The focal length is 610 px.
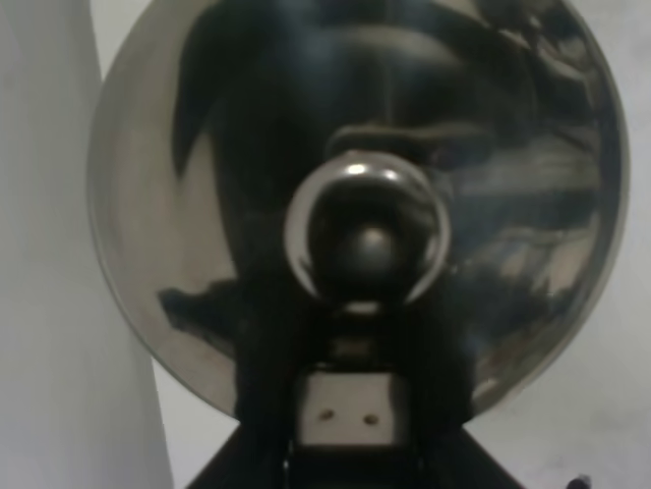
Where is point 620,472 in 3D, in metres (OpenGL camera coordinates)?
(0.098, -0.075, -0.209)

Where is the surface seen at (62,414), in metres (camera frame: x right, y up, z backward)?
(-0.154, -0.096, -0.359)

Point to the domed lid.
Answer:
(509, 204)

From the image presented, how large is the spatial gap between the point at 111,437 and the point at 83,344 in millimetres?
64

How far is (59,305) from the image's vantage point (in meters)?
0.346

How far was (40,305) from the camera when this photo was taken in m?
0.343

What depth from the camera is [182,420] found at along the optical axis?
1.003ft

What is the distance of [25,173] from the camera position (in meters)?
0.325

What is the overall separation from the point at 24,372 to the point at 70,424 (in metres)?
0.042

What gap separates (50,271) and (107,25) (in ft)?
0.451

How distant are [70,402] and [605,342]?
0.959 feet

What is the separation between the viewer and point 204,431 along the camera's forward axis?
0.985 ft

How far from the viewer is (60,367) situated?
353mm

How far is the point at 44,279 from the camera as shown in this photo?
1.114ft

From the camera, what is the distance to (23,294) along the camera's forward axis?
338 millimetres
